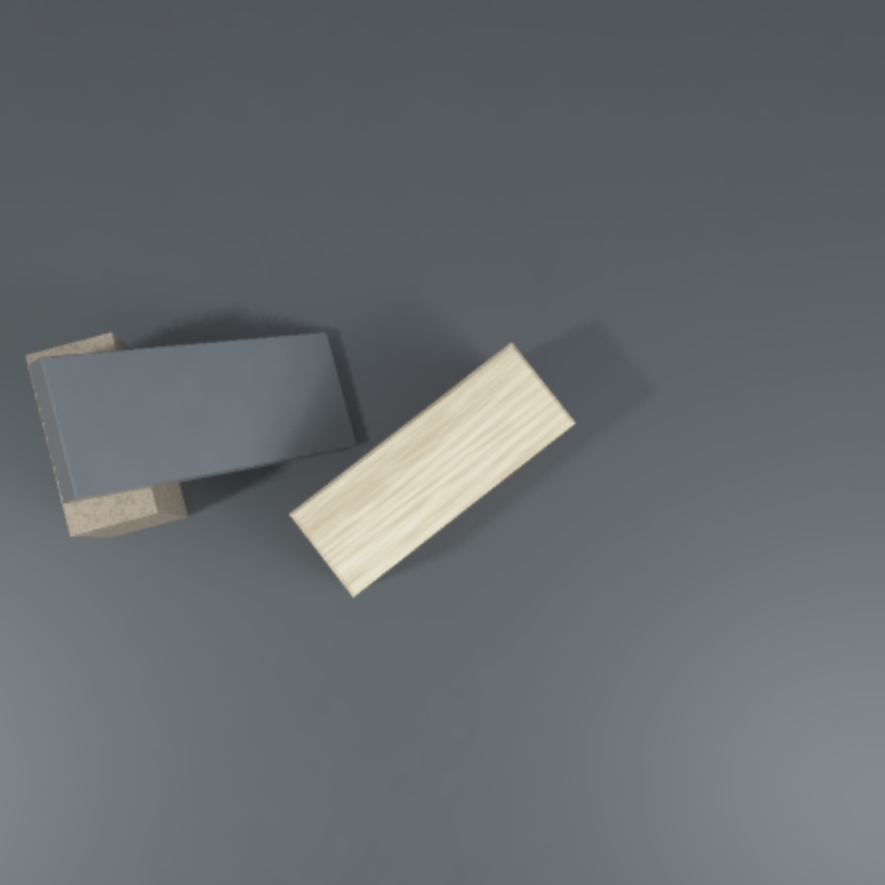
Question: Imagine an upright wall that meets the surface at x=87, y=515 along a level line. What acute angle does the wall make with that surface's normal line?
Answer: Approximately 0 deg.

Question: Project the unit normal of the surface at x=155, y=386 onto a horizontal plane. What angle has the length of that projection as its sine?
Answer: Approximately 43 deg.

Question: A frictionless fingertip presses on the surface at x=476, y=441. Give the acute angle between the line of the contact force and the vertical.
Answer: Approximately 0 deg.

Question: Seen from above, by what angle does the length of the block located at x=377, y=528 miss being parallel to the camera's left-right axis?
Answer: Approximately 38 deg.

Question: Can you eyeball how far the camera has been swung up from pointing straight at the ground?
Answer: Approximately 6 deg.

